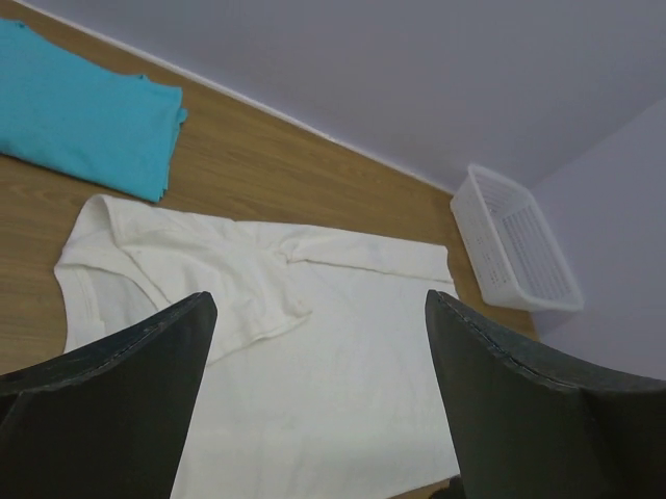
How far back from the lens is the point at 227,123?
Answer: 68.7 cm.
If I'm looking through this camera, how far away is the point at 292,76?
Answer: 73.0 cm.
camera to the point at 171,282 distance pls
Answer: 48.9 cm.
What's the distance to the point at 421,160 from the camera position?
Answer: 94.0 cm.
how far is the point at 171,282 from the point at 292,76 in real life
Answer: 44.6 cm.
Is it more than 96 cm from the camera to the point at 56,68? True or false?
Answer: False.
